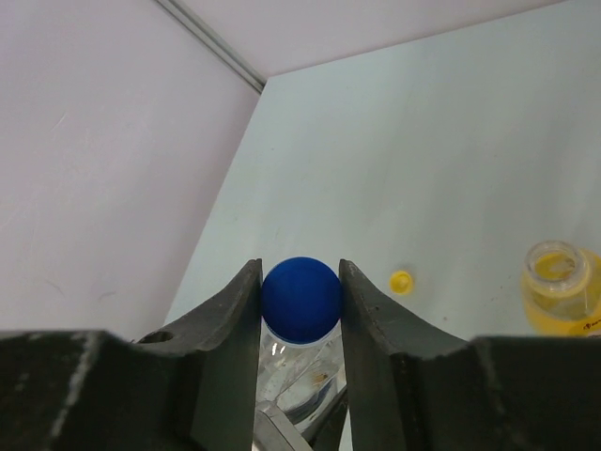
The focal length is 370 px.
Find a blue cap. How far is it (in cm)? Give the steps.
Pixel: (301, 291)
Opposite edges: (301, 257), (301, 343)
Span in the image = 343 - 257 = 86 px
Physical span ≈ 3.0 cm
Distance = focal length × physical span / span in the image = 370 × 3.0 / 86 = 12.9 cm
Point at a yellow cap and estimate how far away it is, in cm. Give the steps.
Pixel: (401, 281)
Opposite edges: (398, 271), (404, 294)
Span in the image = √((404 - 398)² + (294 - 271)²) = 24 px
Physical span ≈ 3.1 cm
Distance = focal length × physical span / span in the image = 370 × 3.1 / 24 = 47.8 cm
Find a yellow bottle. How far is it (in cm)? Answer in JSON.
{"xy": [562, 272], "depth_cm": 20.3}
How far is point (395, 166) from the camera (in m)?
0.559
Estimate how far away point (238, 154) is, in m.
0.867
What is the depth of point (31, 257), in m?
0.661
